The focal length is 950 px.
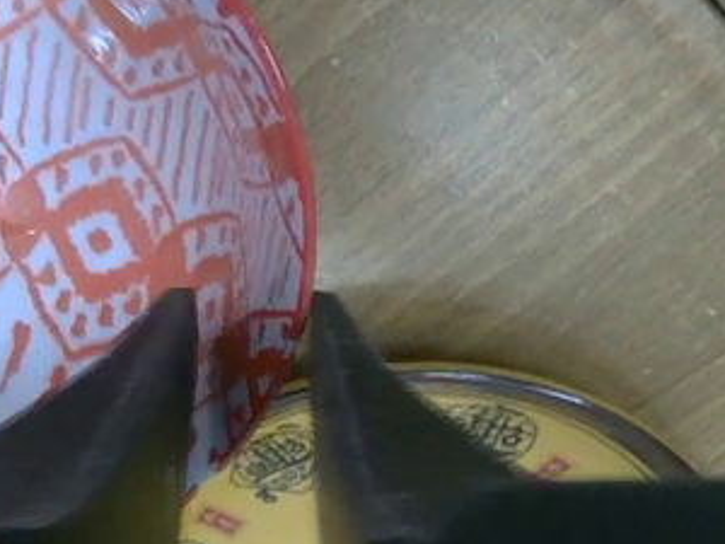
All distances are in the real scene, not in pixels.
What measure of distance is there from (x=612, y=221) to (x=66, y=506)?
144 mm

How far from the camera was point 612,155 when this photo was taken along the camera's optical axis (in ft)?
0.61

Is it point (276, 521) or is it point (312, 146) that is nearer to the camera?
point (312, 146)

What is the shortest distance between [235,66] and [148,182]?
1.86 inches

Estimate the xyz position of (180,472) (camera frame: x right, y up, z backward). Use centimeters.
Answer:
(-2.6, -2.8, -13.5)

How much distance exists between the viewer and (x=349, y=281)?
0.635 ft

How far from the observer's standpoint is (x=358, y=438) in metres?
0.09

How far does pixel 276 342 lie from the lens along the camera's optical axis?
135mm

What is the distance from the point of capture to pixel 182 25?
137mm

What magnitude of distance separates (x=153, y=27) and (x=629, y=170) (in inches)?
3.82

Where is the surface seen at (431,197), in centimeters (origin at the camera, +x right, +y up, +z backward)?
(1.3, 1.5, -18.7)

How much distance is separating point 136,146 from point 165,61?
19mm

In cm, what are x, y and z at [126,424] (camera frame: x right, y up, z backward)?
(-2.3, -1.5, -9.3)

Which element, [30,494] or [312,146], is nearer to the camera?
[30,494]

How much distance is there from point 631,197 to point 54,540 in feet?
0.49

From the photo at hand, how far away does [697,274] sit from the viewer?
0.20m

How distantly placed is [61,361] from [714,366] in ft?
0.44

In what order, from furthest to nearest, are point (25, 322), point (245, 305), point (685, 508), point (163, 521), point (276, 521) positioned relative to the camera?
point (276, 521), point (25, 322), point (245, 305), point (163, 521), point (685, 508)

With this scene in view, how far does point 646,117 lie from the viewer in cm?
18.3

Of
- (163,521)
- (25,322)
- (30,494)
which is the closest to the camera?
(30,494)

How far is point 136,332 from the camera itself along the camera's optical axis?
0.12m

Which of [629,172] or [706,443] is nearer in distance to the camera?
[629,172]

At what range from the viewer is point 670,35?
176 mm
